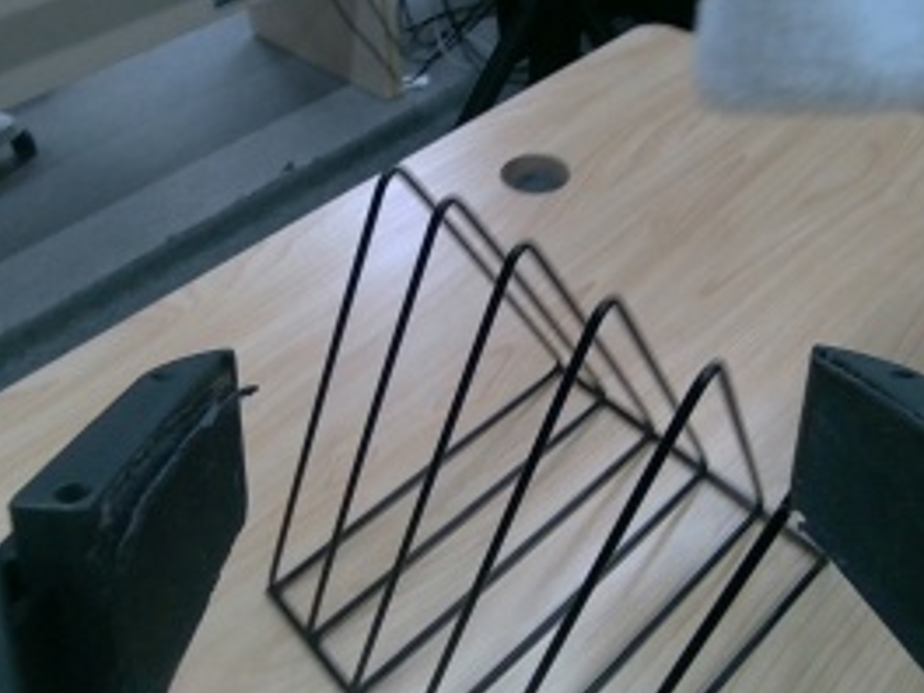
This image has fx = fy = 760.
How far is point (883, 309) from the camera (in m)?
0.428
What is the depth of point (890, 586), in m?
0.082
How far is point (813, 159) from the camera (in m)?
0.529
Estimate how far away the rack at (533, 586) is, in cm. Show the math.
Actual size ≈ 23.3 cm
Edge pixels: (314, 407), (733, 673)
Size in pixels = √((733 − 314)² + (673 − 407)²) = 496 px
Distance = focal length × actual size ÷ size in pixels = 760 × 23.3 ÷ 496 = 35.7 cm
